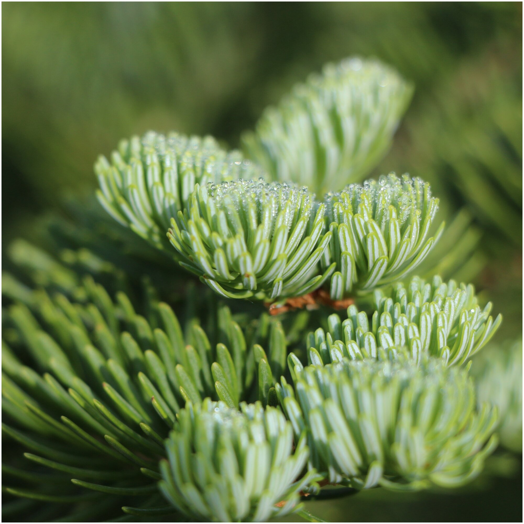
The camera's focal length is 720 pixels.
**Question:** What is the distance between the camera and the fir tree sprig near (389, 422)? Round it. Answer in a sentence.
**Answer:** The fir tree sprig near (389, 422) sits about 0.10 metres away.

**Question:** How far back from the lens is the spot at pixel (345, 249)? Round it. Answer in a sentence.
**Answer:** The spot at pixel (345, 249) sits about 0.12 metres away.

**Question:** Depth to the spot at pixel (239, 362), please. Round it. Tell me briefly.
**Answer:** 0.13 metres, roughly.

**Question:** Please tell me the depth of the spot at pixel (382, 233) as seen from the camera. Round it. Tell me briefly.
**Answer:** Somewhere near 0.12 metres.

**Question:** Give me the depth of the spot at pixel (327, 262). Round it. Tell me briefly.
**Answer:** Looks like 0.13 metres.

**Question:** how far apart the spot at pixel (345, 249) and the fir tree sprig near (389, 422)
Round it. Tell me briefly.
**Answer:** Roughly 0.03 metres in a straight line.

